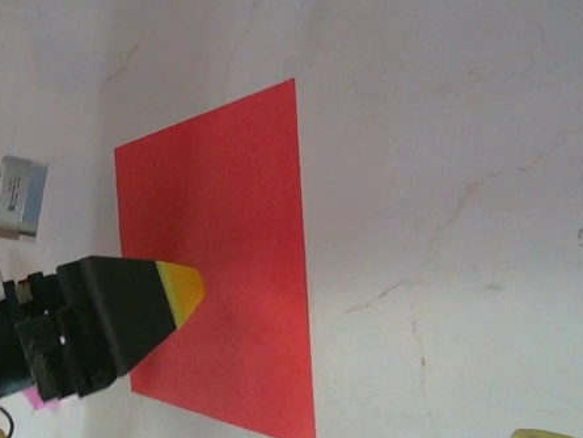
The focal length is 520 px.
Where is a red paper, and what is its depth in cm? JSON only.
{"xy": [210, 193], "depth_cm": 32.5}
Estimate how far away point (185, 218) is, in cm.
34.7
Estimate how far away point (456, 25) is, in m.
0.202
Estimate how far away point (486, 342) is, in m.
0.202
